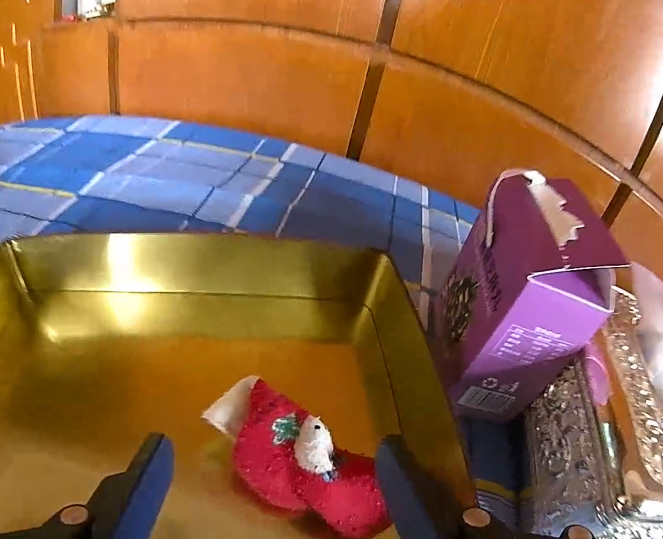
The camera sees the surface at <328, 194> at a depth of 398 mm.
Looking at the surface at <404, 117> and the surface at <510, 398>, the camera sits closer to the surface at <510, 398>.
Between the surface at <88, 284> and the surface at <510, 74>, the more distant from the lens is the surface at <510, 74>.
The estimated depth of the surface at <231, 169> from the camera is 401 mm.
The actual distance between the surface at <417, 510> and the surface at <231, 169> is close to 388 mm.
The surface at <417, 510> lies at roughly 75 mm from the camera.
